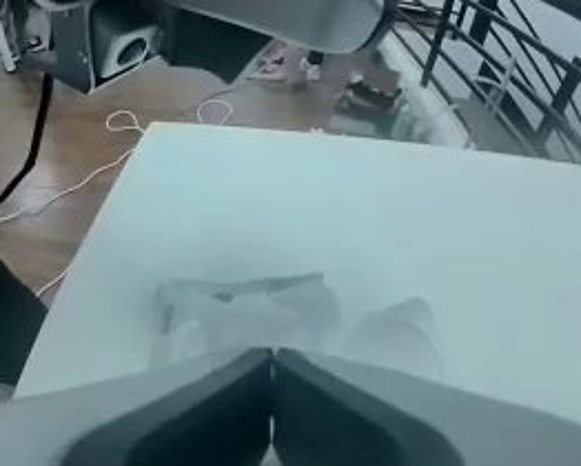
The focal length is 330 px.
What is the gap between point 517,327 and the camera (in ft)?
0.824

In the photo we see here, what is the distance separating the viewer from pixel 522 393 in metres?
0.215

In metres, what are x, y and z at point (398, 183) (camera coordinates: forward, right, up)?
(0.354, 0.118, 0.052)

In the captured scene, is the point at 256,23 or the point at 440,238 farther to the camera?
the point at 440,238

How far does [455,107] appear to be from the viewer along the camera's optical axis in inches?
70.20

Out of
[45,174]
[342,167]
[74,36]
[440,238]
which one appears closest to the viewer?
[74,36]

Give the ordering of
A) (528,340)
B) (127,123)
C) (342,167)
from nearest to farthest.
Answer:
(528,340)
(342,167)
(127,123)

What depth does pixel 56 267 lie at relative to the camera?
1.152 m

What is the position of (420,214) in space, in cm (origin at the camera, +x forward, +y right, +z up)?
(32.7, 13.0, 1.7)

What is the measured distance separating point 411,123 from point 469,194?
1653 mm

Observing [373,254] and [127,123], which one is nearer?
[373,254]

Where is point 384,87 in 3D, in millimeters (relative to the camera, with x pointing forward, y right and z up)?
(1698, 528, 787)

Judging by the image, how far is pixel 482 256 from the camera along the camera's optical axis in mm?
299

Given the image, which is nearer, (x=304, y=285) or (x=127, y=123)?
(x=304, y=285)

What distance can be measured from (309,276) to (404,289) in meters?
0.078

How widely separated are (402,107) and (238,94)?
1.037 metres

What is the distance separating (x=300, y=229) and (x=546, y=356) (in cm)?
23.5

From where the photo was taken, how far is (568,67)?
0.883 metres

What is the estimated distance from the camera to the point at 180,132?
0.378 m

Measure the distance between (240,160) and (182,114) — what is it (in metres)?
1.663

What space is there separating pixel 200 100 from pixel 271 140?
1.746 m

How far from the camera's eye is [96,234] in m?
0.272

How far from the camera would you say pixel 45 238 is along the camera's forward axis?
3.976ft
